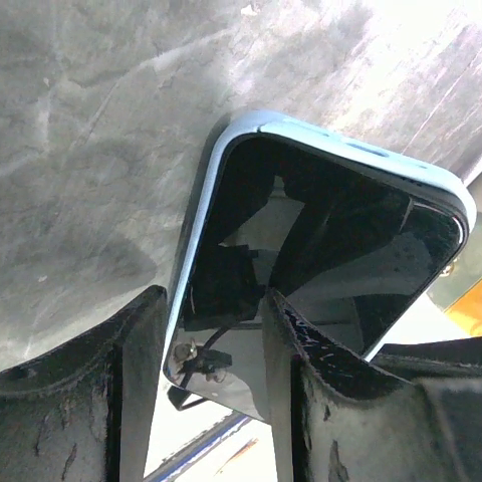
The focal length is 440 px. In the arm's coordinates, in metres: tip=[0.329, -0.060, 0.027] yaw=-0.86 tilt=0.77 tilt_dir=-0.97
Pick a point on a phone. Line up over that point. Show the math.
Phone: pixel (333, 221)
Where the gripper would land: (188, 270)
Offset right in the image ~ 0.036 m
Offset up in the image ~ 0.027 m
Image right, in the arm's axes = (cos(yaw), sin(yaw)) = (cos(-0.86), sin(-0.86)) = (0.652, -0.758)
Image up, in the arm's axes = (-sin(yaw), cos(yaw)) = (0.758, 0.652)
Move = offset right * image right + offset up * image up = 0.036 * (0.652, -0.758) + 0.027 * (0.758, 0.652) = (0.044, -0.010) m
Target = tip + move = (0.329, -0.060) + (0.044, -0.010) = (0.373, -0.070) m
Distance to move = sqrt(0.044**2 + (-0.010)**2) = 0.045 m
Already lined up (within 0.02 m)? 0.045 >= 0.02, so no
